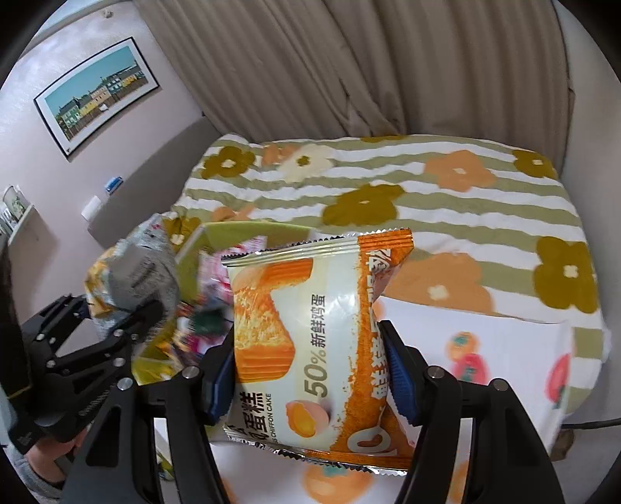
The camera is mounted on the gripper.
**So which is further, the bed @ (426, 193) or pixel (225, 167)?**
Pixel (225, 167).

**Please estimate how far pixel (154, 139) lies from the bed @ (426, 193).**
Roughly 147.6 cm.

**the depth at the white fruit-print cloth @ (486, 349)?**
Roughly 24.7 cm.

**Does pixel (254, 88) appear deeper in the image than pixel (472, 108)?**
Yes.

**Tell which is farther away: pixel (154, 139) or pixel (467, 189).**
Pixel (154, 139).

**Tell me how far it is between pixel (472, 108) and pixel (290, 233).**
Roughly 113.1 cm.

**Estimate depth: pixel (290, 233).**
Roughly 34.9 cm.

